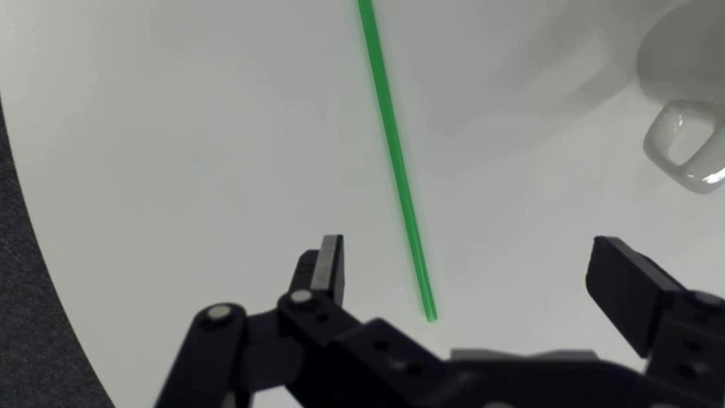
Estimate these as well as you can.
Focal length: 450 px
<question>So which is further, the spot at [524, 332] or the spot at [510, 108]? Answer in JSON.</question>
<answer>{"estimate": "spot at [524, 332]"}</answer>
<question>Is the spot at [142, 15] nearer to the point the photo was taken from than the grey strip at [326, 263]? Answer in JSON.</question>
<answer>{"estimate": false}</answer>
<question>How far off is the spot at [427, 215] from whoever took this picture in cm? Round it. Answer in JSON.</question>
<answer>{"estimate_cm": 30}</answer>
<question>Estimate depth: the spot at [440, 322]. In cm, please. Round it. Answer in JSON.</question>
<answer>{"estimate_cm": 32}</answer>
